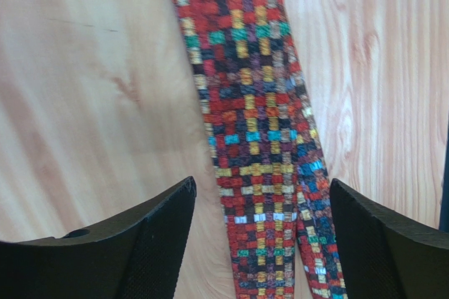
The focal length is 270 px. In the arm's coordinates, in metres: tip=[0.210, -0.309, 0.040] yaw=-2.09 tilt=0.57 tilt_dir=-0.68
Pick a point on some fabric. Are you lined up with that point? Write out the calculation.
Fabric: pixel (271, 175)
Where the gripper would land: (258, 169)
Gap right in the picture ~ 0.008 m
Gap up in the picture ~ -0.004 m
Picture right, in the arm's axes = (cos(yaw), sin(yaw)) = (cos(-2.09), sin(-2.09)) = (-0.496, -0.868)
Picture up, in the arm's axes = (-sin(yaw), cos(yaw)) = (0.868, -0.496)
Move = gap right * picture right + gap up * picture up = 0.008 * (-0.496, -0.868) + (-0.004) * (0.868, -0.496) = (-0.007, -0.005) m
Target = tip + move = (0.210, -0.309) + (-0.007, -0.005) = (0.203, -0.314) m
Length of the move = sqrt((-0.007)**2 + (-0.005)**2) = 0.009 m
Lined up (within 0.02 m)? 0.009 < 0.02, so yes
